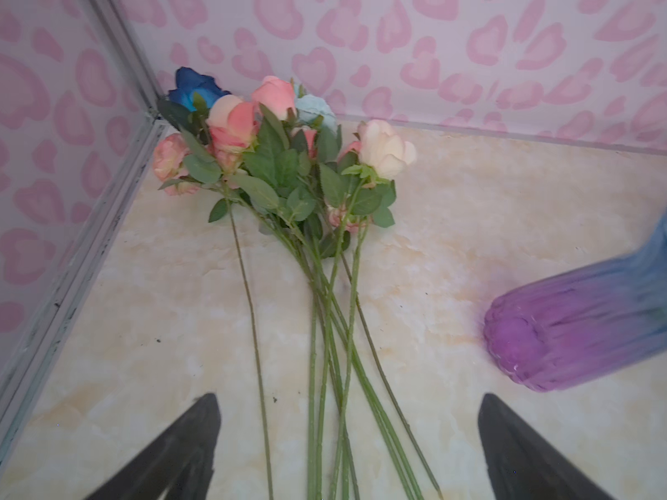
what depth is the blue-purple vase at (606, 320) at
Options: 49 cm | 76 cm | 20 cm | 32 cm
20 cm
How far is the point at (511, 258) from where the picture was taken?
Options: 22 cm | 39 cm
39 cm
Give me the range from the camera to the point at (495, 86).
Options: 11 cm | 29 cm | 18 cm | 46 cm
46 cm
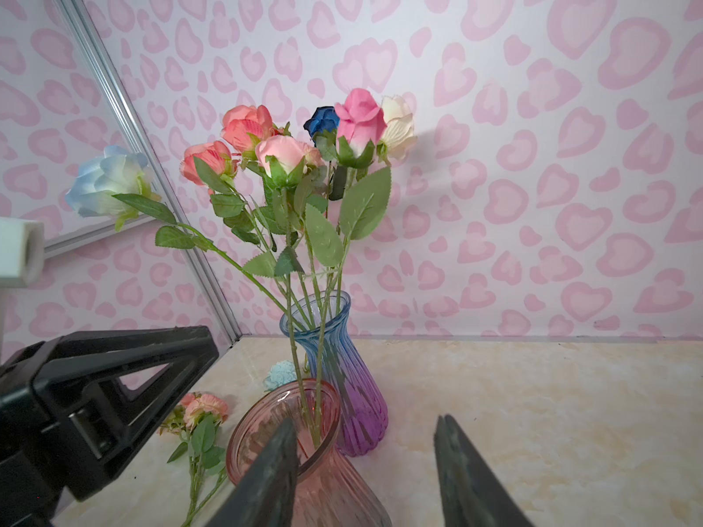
what depth is the point at (31, 294) at
Options: 13 cm | 6 cm | 59 cm | 28 cm
59 cm
How far is the blue vase at (333, 351) from where the picture was taken?
Options: 40 cm | 64 cm
40 cm
Give me the range from the camera to the point at (675, 71).
Options: 74 cm | 8 cm | 16 cm | 35 cm
35 cm
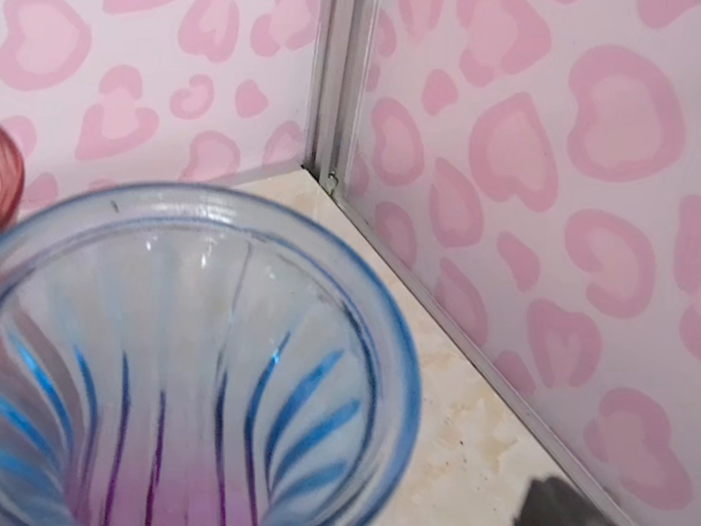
what depth is the point at (595, 210) at
Options: 63 cm | 42 cm
42 cm
How far is the point at (579, 165) from where the picture was taken?
Options: 14 cm | 71 cm | 24 cm | 41 cm
41 cm
Give me the range from the camera to the point at (311, 17).
Options: 136 cm | 221 cm | 52 cm | 84 cm
52 cm
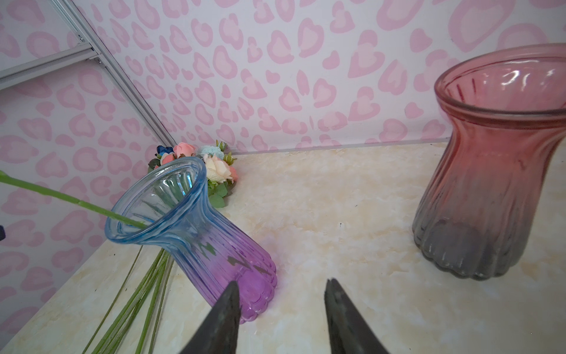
what depth is the point at (190, 77) at
Options: 27 cm | 253 cm | 120 cm | 57 cm
57 cm
How far is the point at (351, 141) from where the picture was taken?
Options: 37 cm | 52 cm | 73 cm
52 cm
Give me the range from the camera to the point at (366, 76).
Options: 79 cm | 41 cm | 151 cm
41 cm
